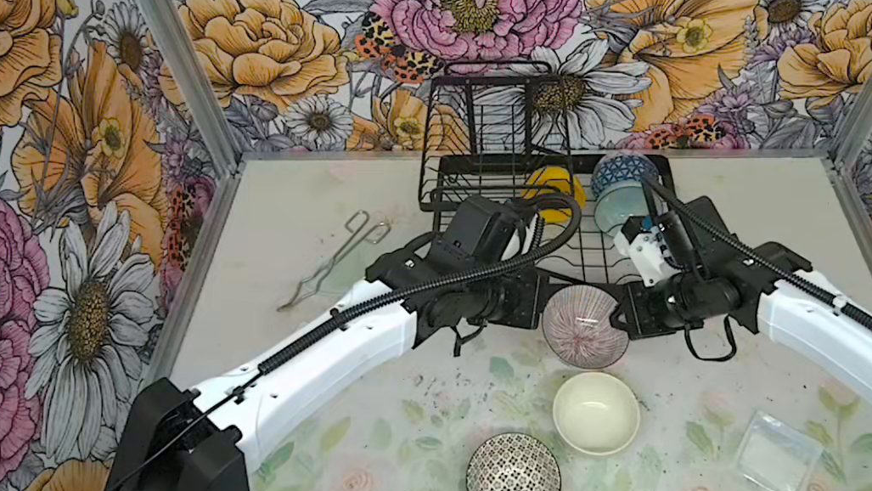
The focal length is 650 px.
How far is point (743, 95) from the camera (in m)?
1.181
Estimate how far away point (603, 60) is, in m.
1.118
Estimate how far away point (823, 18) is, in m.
1.061
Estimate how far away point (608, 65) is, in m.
1.117
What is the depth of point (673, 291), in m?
0.724
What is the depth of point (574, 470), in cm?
86.5
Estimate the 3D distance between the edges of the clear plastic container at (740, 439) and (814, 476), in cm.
10.1
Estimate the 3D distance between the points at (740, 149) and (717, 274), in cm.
73.4
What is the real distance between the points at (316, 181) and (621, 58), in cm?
60.3
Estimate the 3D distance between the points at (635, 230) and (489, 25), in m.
0.468
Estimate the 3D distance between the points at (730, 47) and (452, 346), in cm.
74.0
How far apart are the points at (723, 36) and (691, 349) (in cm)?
59.3
